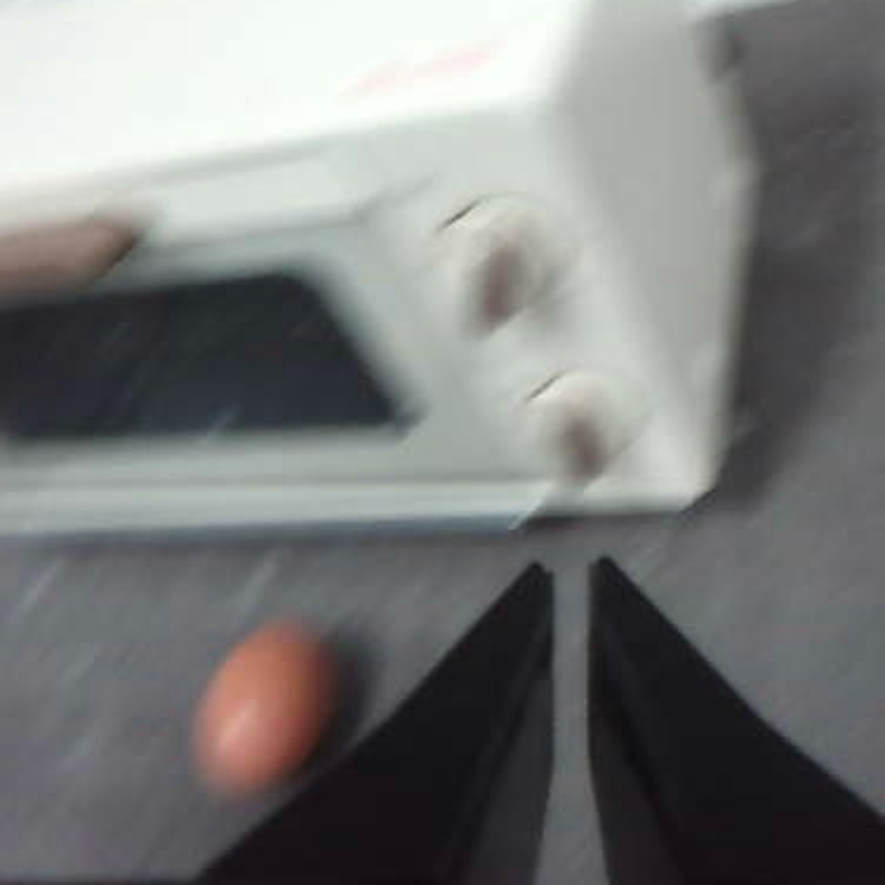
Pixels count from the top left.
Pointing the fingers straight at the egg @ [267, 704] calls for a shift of 104 millimetres left and 181 millimetres down.
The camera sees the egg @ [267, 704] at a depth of 371 millimetres.
